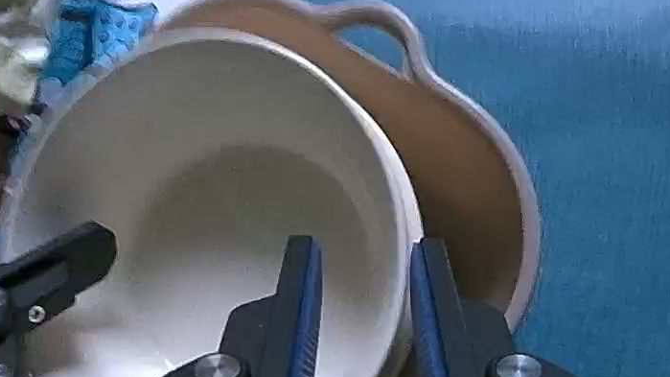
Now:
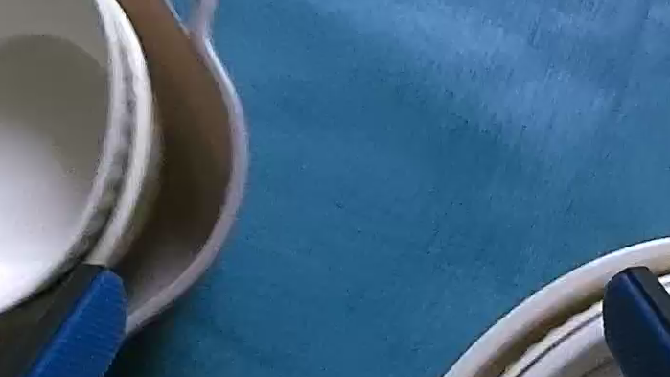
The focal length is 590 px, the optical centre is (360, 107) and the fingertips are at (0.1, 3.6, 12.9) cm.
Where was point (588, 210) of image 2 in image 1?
out of view
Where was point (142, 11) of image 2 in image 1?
[348, 73]
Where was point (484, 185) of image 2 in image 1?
out of view
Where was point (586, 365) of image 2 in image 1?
out of view
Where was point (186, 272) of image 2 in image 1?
[503, 312]
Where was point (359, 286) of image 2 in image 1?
[650, 274]
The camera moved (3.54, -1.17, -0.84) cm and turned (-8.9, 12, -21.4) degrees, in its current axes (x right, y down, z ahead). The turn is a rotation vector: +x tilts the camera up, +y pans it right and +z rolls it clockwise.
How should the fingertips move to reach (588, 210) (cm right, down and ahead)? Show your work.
Same point in image 1: out of view, so can't triangulate
Estimated depth ≈ 19.8 cm
Right of the camera ≈ 8.2 cm
Down from the camera ≈ 3.7 cm
Offset = (right, down, depth) − fingertips = (8.2, 3.7, 19.8) − (0.1, 3.6, 12.9) = (8.1, 0.1, 6.9) cm
Between the fingers? no
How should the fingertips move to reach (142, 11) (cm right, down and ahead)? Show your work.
Same point in image 1: (348, 73)
Lens distortion: too large to triangulate
Estimated depth ≈ 16.0 cm
Right of the camera ≈ -6.3 cm
Down from the camera ≈ -2.8 cm
Offset = (right, down, depth) − fingertips = (-6.3, -2.8, 16.0) − (0.1, 3.6, 12.9) = (-6.4, -6.4, 3.1) cm
Between the fingers? no
